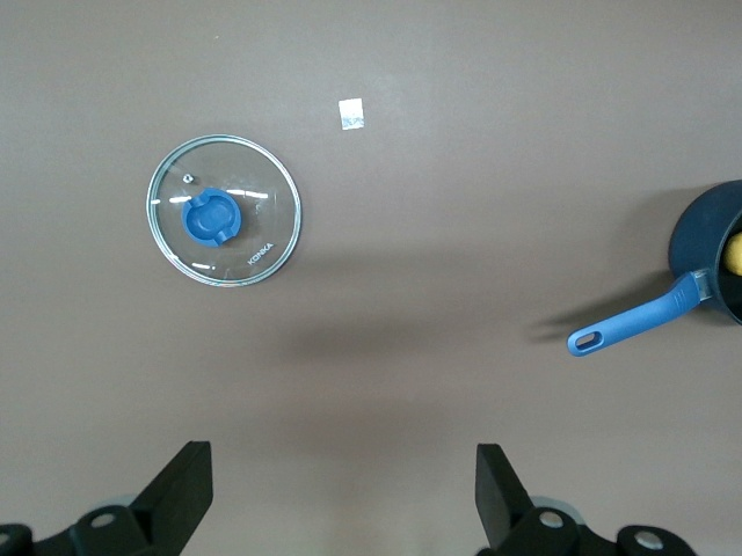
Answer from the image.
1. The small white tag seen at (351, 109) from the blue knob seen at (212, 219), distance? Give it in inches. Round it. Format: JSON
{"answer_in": 8}
